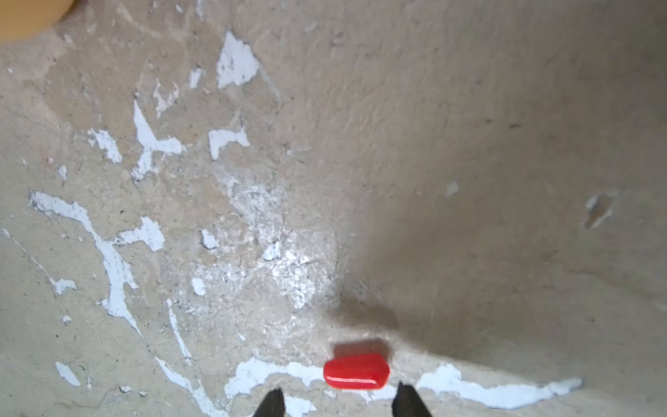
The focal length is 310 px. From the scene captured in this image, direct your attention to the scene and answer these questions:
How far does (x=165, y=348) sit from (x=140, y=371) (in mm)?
26

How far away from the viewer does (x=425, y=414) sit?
7.7 centimetres

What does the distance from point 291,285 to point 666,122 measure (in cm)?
11.4

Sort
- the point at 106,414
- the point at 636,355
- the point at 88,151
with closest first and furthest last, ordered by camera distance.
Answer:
the point at 636,355 → the point at 88,151 → the point at 106,414

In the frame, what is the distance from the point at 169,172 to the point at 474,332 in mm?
121

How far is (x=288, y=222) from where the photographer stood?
4.30 inches

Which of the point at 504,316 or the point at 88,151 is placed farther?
the point at 88,151

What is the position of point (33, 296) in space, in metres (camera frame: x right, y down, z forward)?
(-0.156, 0.043, 0.161)

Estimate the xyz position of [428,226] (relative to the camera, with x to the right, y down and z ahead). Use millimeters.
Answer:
(30, 6, 96)

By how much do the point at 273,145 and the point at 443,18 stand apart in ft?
0.191

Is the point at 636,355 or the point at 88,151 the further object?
the point at 88,151

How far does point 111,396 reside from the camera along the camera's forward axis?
0.549ft

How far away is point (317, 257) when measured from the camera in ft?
0.359

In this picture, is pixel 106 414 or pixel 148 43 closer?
pixel 148 43

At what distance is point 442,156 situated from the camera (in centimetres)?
9.0

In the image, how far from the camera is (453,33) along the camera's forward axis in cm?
8.2

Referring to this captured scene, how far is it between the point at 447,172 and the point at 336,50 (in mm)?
45

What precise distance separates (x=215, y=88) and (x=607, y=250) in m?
0.125

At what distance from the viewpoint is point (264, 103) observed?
0.331ft

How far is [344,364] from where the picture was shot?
0.113 m

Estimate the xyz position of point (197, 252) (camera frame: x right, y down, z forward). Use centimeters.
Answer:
(-5.4, 1.7, 12.4)

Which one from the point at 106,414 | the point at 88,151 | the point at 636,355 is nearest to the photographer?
the point at 636,355

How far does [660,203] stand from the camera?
0.256 feet
